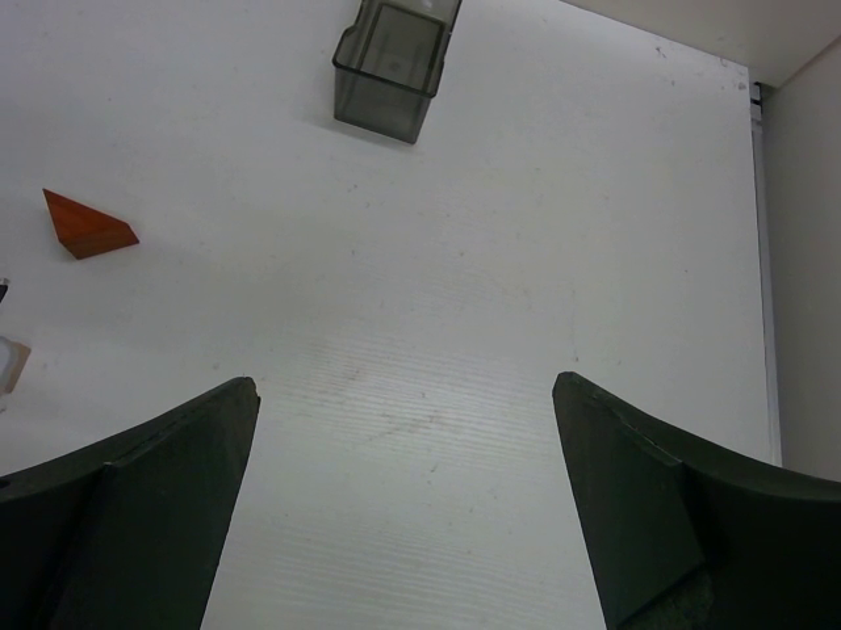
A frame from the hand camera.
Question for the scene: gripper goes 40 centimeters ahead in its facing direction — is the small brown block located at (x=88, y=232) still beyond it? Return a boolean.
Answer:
false
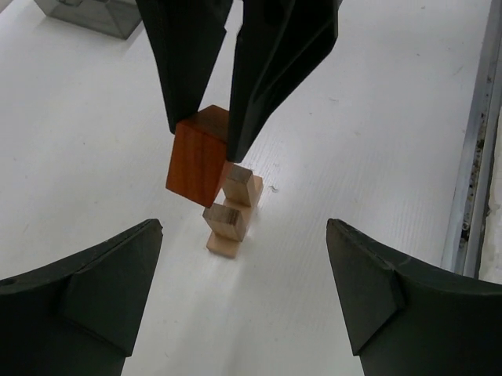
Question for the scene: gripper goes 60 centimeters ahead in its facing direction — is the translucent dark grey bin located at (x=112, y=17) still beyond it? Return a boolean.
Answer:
false
